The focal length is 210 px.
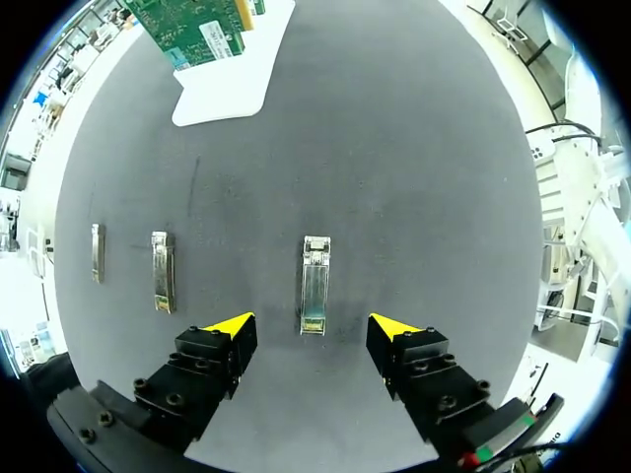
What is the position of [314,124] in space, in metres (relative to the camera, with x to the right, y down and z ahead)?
(-0.002, -0.079, 0.126)

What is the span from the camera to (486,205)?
12.3cm

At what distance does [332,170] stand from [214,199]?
3.11 inches

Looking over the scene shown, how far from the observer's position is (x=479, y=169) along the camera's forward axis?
0.125 metres

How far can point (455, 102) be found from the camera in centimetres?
12.8

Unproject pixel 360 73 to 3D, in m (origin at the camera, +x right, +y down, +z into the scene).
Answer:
(0.036, -0.139, 0.129)

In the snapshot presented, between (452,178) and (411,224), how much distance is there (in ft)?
0.170

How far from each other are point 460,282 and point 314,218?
0.113 meters

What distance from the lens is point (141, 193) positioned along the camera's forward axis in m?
0.123

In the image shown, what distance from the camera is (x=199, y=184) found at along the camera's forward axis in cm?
12.4

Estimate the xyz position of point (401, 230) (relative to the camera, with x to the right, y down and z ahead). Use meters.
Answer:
(0.053, -0.006, 0.122)

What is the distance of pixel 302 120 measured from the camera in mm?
126

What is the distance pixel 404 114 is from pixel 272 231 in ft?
0.425

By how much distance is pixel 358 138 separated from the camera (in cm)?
12.5

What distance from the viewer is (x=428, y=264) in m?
0.121

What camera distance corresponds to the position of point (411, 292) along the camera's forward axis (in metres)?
0.120

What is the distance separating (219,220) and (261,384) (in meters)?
0.117

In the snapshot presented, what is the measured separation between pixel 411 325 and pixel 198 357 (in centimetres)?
12.3
